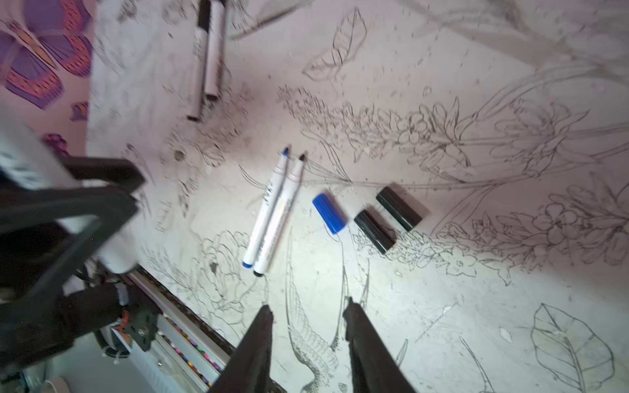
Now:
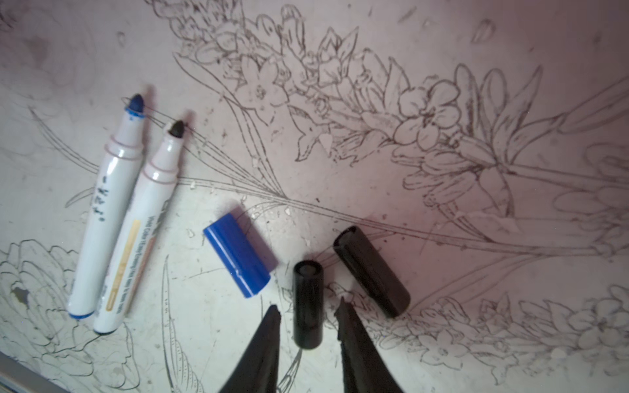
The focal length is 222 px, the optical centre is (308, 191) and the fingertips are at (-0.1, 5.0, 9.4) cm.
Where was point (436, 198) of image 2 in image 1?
[426, 165]
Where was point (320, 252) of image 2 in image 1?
[370, 207]
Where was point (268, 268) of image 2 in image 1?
[343, 222]
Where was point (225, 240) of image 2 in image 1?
[321, 206]
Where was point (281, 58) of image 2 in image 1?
[344, 121]
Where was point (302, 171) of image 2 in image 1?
[357, 166]
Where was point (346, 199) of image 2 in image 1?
[381, 175]
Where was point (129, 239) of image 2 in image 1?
[278, 211]
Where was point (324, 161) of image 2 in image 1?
[367, 159]
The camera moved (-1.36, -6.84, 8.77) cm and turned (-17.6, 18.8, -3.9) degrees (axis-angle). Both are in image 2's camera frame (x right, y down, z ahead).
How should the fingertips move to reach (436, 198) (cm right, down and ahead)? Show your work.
Same point in image 1: (426, 165)
Lens distortion: small
With the camera's turn undone = (426, 165) rotated by (17.6, -18.8, 3.9) degrees = (353, 103)
Shift in y = 103 − 198 = -95 px
Pixels from centre = 103 − 191 = -88 px
Depth = (focal length × move down − pixels from centre × move ahead) ÷ shift = (222 × (-6.84) − (-88) × 8.77) ÷ (-95) = (-1518.48 − (-771.76)) ÷ (-95) = -746.72 ÷ (-95) = 7.9 cm
Right of the camera = (x − centre x) × depth ÷ focal length = (436 − 308) × 7.9 ÷ 222 = 4.6 cm
Down from the camera = (y − centre y) × depth ÷ focal length = (198 − 191) × 7.9 ÷ 222 = 0.2 cm
Offset = (right, down, depth) − fingertips = (4.6, 0.2, 7.9) − (-0.1, 5.0, 9.4) = (4.7, -4.8, -1.5) cm
Between the fingers? no
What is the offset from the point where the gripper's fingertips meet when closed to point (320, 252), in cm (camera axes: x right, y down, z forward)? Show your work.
Same point in image 1: (370, 207)
Lens distortion: small
With the camera's turn undone = (370, 207) rotated by (17.6, -18.8, 3.9) degrees = (297, 140)
Shift in y = 140 − 252 = -112 px
Pixels from centre = 140 − 191 = -51 px
Depth = (focal length × move down − pixels from centre × move ahead) ÷ shift = (222 × (-6.84) − (-51) × 8.77) ÷ (-112) = (-1518.48 − (-447.27)) ÷ (-112) = -1071.21 ÷ (-112) = 9.6 cm
Right of the camera = (x − centre x) × depth ÷ focal length = (320 − 308) × 9.6 ÷ 222 = 0.5 cm
Down from the camera = (y − centre y) × depth ÷ focal length = (252 − 191) × 9.6 ÷ 222 = 2.6 cm
Offset = (right, down, depth) − fingertips = (0.5, 2.6, 9.6) − (-0.1, 5.0, 9.4) = (0.6, -2.4, 0.2) cm
Between the fingers? no
